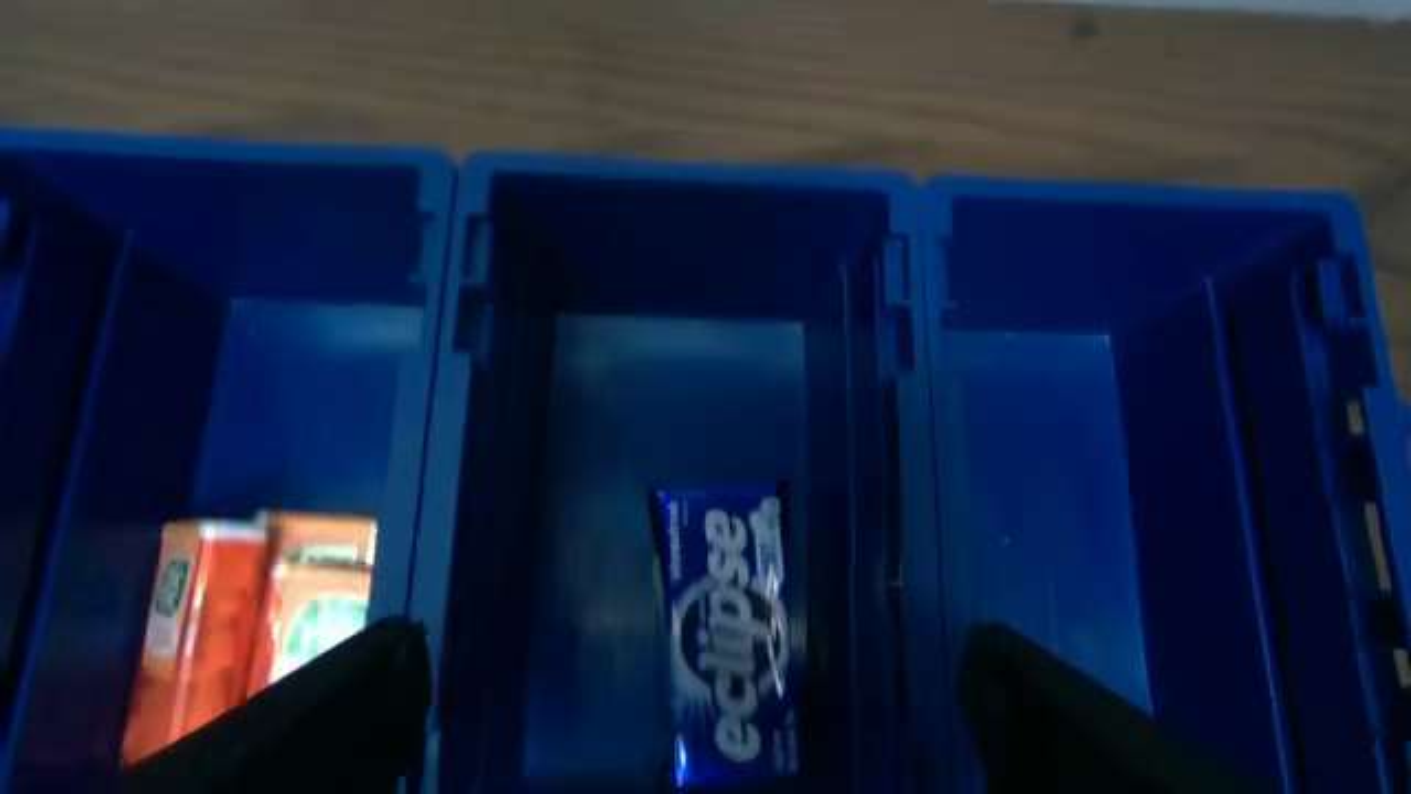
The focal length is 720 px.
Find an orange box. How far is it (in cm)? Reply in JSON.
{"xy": [212, 563], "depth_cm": 18.4}
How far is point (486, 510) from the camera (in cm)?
15.9
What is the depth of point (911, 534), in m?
0.142
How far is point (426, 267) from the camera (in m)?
0.150
